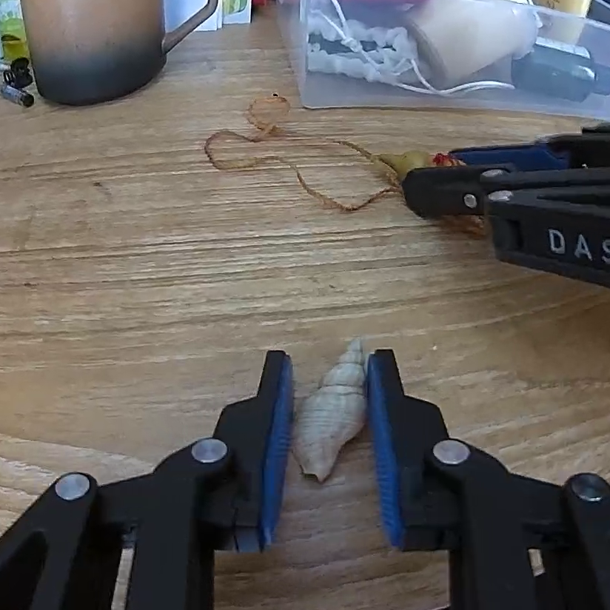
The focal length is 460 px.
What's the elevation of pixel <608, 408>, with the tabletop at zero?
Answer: 0.0 cm
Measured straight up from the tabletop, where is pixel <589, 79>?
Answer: 3.5 cm
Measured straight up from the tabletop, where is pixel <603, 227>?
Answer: 7.1 cm
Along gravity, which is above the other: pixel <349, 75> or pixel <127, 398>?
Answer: pixel <349, 75>
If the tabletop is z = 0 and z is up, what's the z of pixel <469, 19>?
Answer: 6.1 cm
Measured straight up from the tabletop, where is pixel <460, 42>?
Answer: 4.6 cm
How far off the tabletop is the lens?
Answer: 12.3 cm
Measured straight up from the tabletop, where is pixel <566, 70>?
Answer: 3.8 cm
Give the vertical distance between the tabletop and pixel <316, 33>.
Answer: 4.6 cm
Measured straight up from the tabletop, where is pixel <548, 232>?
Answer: 6.1 cm
